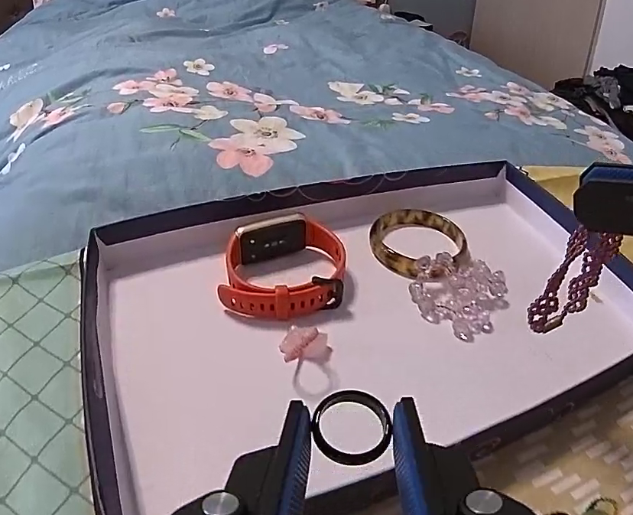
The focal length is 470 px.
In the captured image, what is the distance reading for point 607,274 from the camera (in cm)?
26.2

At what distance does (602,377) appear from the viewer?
18.1 centimetres

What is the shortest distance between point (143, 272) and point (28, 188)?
289 mm

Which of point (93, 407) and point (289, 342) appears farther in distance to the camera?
point (289, 342)

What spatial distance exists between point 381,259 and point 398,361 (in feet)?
0.25

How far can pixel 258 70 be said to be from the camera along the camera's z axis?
0.88 meters

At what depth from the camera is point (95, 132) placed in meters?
0.53

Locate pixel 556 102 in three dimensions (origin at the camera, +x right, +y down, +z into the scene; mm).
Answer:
(506, -342, 881)

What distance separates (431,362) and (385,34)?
3.923 feet

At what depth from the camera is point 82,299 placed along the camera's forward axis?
8.03 inches

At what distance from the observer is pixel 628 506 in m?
0.15

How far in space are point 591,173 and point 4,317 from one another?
0.30 metres

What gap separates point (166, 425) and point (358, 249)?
15.7 cm

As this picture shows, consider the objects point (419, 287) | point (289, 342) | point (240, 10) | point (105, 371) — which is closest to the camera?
point (105, 371)

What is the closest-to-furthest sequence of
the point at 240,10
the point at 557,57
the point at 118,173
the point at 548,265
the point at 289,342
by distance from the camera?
the point at 289,342 < the point at 548,265 < the point at 118,173 < the point at 240,10 < the point at 557,57

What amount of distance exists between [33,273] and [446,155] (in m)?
0.49

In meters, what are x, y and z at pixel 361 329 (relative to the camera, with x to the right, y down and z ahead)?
(0.023, 0.036, 0.237)

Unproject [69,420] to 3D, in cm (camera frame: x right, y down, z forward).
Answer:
(-11.6, 7.2, 18.6)

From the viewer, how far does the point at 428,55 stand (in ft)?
3.49

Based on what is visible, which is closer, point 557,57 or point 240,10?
point 240,10

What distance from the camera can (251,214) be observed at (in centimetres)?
28.6

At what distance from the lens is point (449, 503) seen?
77 millimetres

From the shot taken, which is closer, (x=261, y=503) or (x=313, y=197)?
(x=261, y=503)
